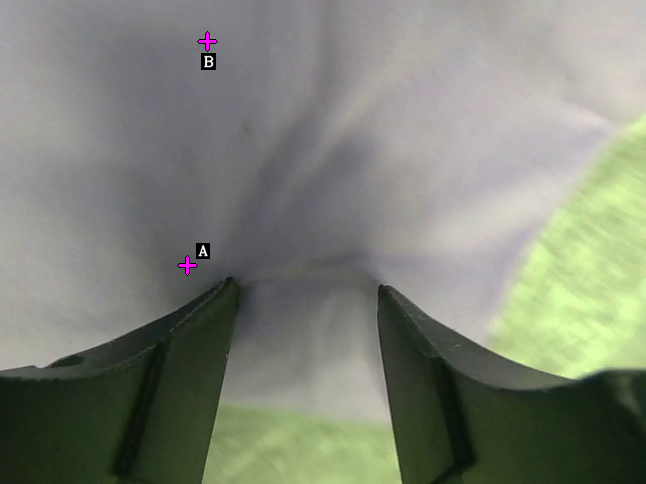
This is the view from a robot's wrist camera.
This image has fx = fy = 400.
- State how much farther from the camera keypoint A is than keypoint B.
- 3.3 cm
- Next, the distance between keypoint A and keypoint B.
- 8.1 cm
